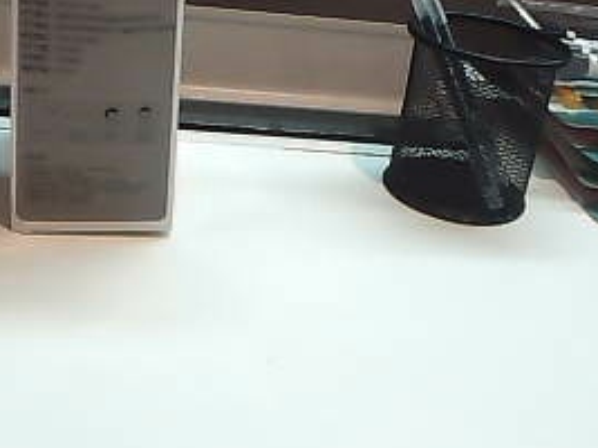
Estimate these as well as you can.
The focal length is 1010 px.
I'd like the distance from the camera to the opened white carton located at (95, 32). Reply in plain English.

I'd say 0.452 meters.

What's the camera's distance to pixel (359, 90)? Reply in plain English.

It's roughly 0.743 meters from the lens.

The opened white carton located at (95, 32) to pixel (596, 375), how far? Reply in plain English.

I get 0.270 meters.

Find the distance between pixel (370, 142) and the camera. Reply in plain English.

0.662 meters or so.

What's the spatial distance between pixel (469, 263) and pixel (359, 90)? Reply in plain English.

Roughly 0.240 meters in a straight line.

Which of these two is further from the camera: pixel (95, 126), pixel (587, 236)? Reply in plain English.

It's pixel (587, 236).

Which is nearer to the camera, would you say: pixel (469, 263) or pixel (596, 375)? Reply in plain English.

That's pixel (596, 375).

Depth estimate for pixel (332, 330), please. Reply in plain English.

0.463 meters.

